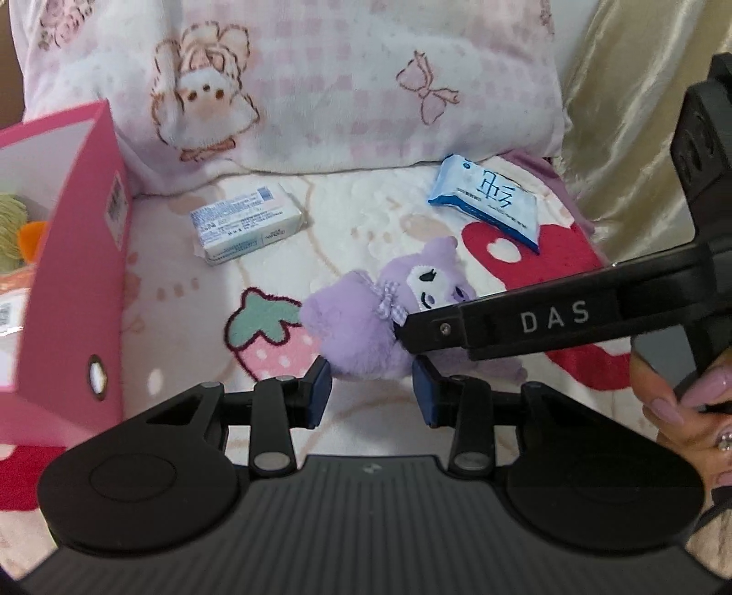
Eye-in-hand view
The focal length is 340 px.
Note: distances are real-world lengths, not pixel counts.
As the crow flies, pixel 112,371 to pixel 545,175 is 488 mm.
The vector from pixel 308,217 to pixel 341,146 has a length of 80 mm.
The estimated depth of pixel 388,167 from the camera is 335 mm.
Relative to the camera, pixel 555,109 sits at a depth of 374 mm.
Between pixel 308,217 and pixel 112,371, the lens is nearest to pixel 112,371.
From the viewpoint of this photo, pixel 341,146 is 302 mm away.
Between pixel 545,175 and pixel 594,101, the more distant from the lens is pixel 594,101.
